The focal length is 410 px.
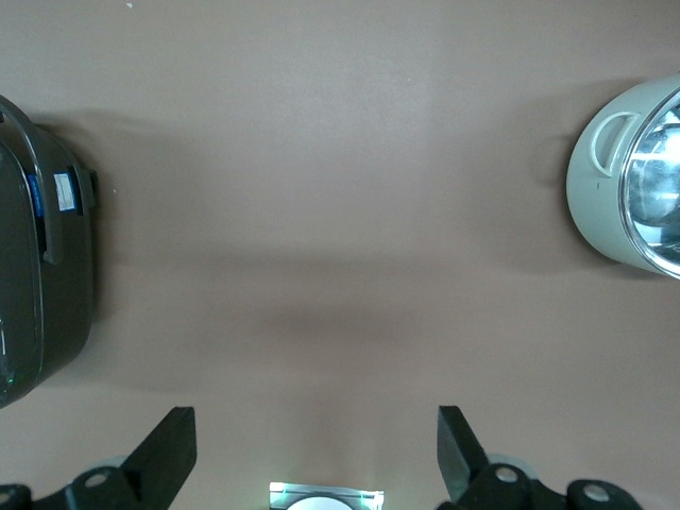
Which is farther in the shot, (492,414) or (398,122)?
(492,414)

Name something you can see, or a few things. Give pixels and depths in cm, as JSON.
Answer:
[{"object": "pot", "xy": [601, 186], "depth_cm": 49.1}]

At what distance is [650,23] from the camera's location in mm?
537

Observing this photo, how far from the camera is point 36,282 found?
1.504 ft

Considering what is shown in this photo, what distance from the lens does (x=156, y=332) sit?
0.64 m

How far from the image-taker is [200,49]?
545 mm

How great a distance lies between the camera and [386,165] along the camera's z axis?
1.897 feet

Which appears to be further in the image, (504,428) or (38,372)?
(504,428)

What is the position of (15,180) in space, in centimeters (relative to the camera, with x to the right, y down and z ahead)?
(-34.3, -8.3, 42.7)

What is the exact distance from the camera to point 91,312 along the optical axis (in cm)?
57.5

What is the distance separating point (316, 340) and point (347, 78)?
1.254 feet

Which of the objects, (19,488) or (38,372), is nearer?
(19,488)

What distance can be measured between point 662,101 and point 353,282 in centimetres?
42.4

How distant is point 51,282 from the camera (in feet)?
1.57

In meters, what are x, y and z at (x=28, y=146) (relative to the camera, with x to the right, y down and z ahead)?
(-0.335, -0.121, 0.434)

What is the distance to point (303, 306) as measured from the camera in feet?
2.05

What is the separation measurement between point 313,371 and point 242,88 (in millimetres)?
428

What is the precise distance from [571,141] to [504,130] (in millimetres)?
96
